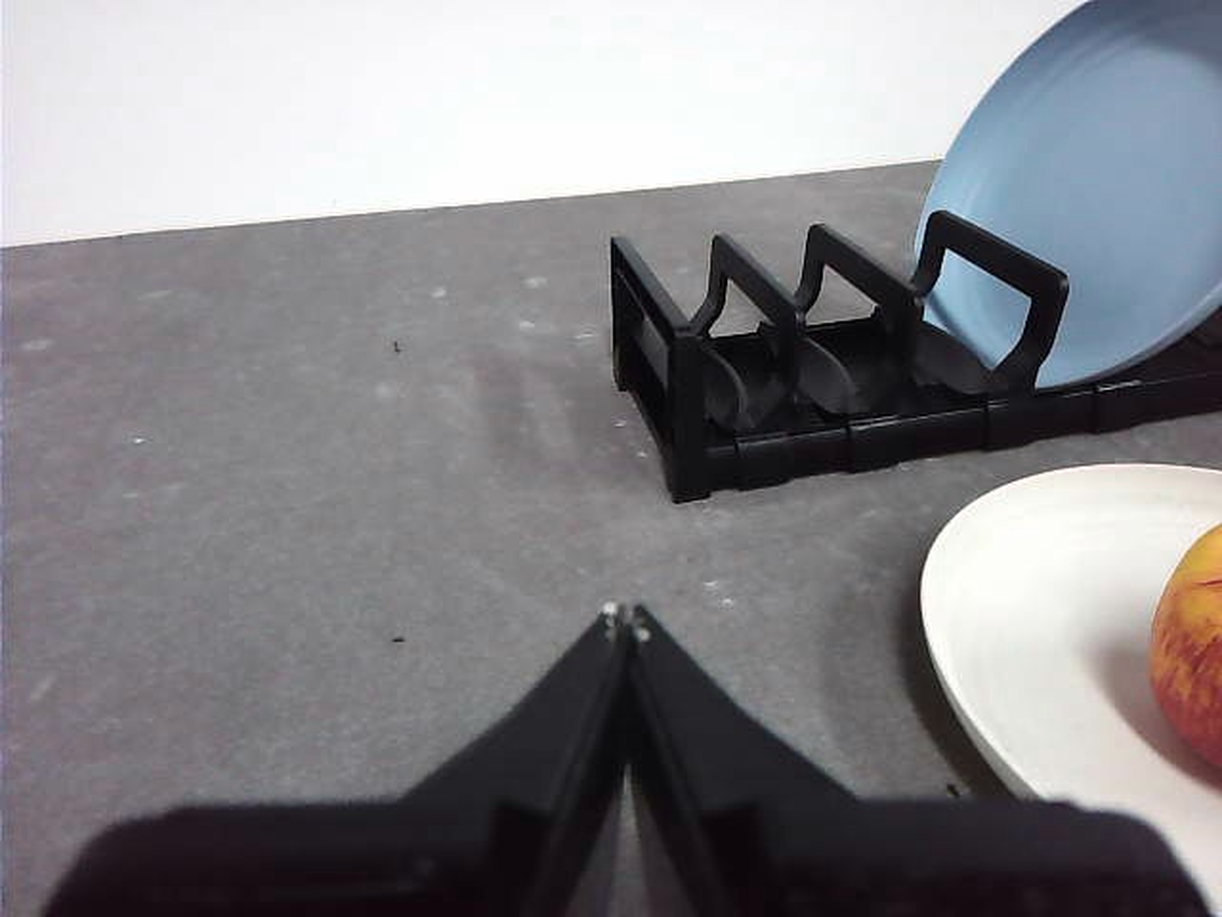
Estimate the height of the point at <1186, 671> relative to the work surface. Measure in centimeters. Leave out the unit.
4
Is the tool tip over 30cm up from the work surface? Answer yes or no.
no
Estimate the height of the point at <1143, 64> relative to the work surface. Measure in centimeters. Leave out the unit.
14
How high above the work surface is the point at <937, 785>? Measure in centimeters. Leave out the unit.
0
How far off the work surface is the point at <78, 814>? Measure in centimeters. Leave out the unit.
0
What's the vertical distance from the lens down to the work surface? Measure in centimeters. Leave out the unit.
21
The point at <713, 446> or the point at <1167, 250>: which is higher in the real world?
point at <1167, 250>
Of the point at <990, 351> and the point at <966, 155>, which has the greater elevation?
point at <966, 155>
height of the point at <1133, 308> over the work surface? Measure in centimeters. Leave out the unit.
6
